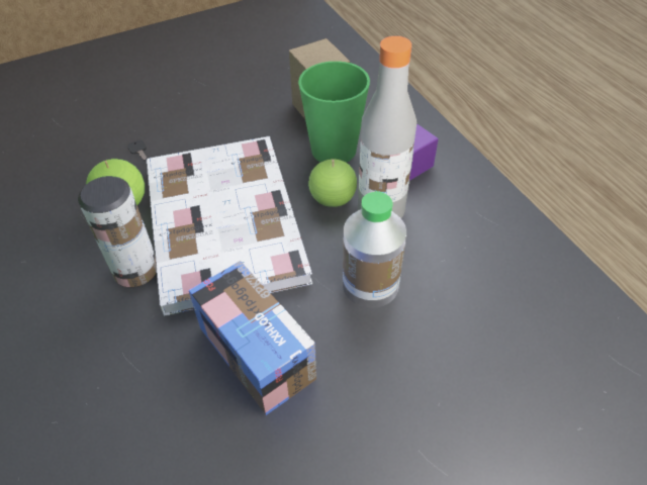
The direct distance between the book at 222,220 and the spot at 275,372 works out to 9.8 inches.
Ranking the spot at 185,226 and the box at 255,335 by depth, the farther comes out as the spot at 185,226.
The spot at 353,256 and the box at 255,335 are 5.1 inches apart.
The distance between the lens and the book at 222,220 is 28.2 inches.
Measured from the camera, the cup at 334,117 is 28.9 inches away.
